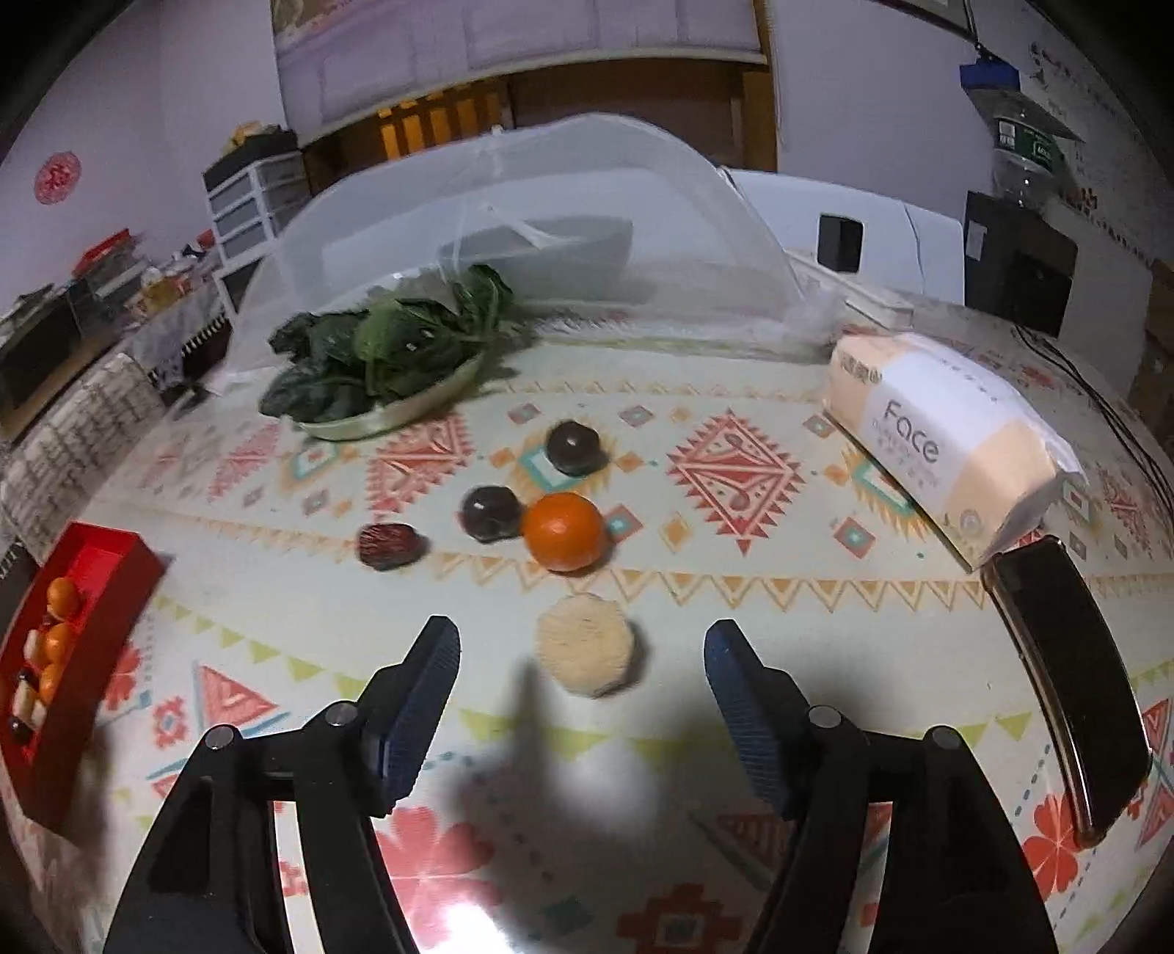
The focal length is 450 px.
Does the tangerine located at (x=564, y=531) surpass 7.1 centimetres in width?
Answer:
No
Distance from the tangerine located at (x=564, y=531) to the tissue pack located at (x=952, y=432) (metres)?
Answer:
About 0.180 metres
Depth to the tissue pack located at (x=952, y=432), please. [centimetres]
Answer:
About 15.0 centimetres
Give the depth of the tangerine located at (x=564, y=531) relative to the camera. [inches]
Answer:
About 6.8 inches
